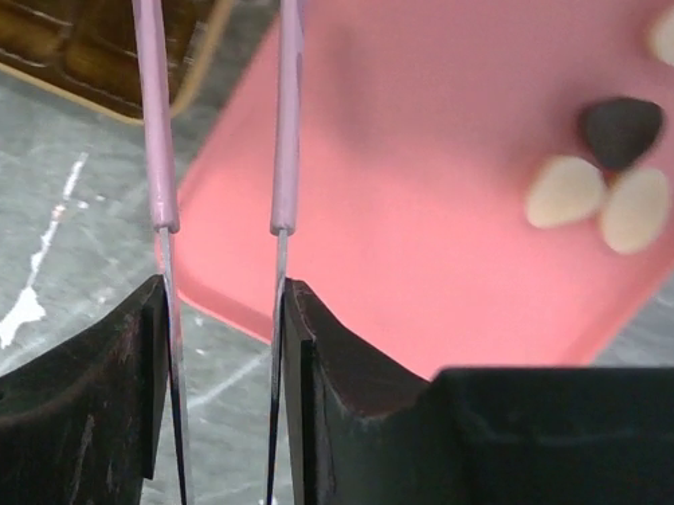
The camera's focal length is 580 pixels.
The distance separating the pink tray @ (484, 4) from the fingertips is 17.5 centimeters.
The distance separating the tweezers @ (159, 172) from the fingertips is 3.6 centimeters.
